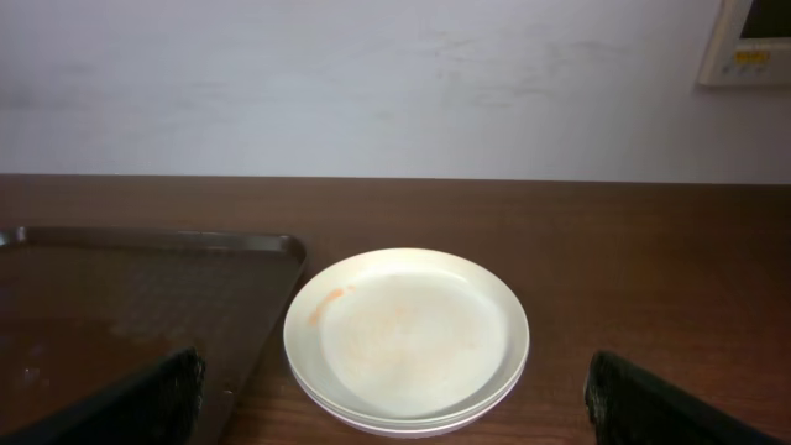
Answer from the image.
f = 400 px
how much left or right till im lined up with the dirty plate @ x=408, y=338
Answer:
right: 1.2 centimetres
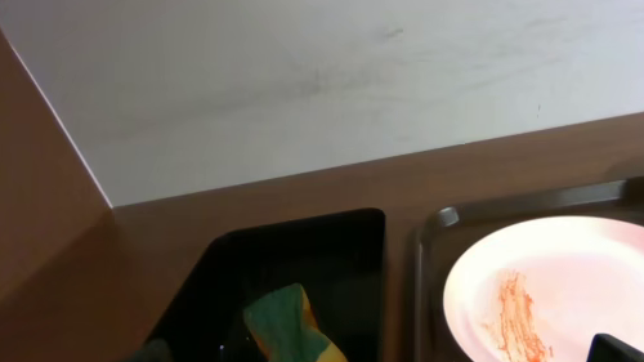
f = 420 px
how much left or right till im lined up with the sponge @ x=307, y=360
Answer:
left: 5.2 centimetres
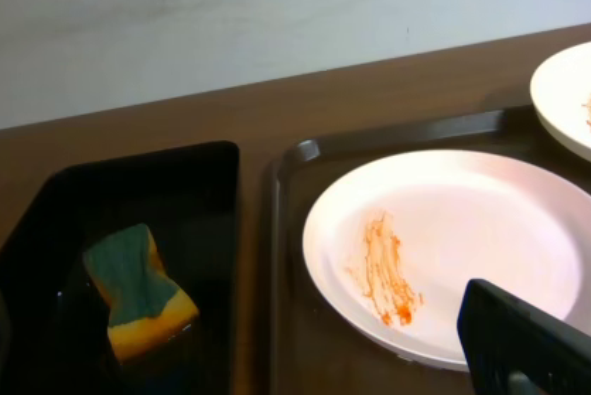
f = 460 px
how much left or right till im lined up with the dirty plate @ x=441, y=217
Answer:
right: 14.8 centimetres
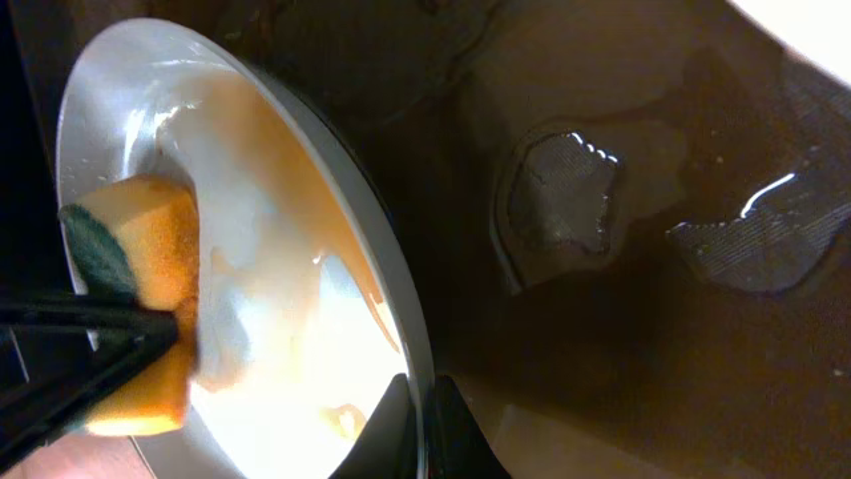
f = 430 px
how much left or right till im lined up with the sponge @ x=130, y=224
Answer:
left: 10.3 centimetres
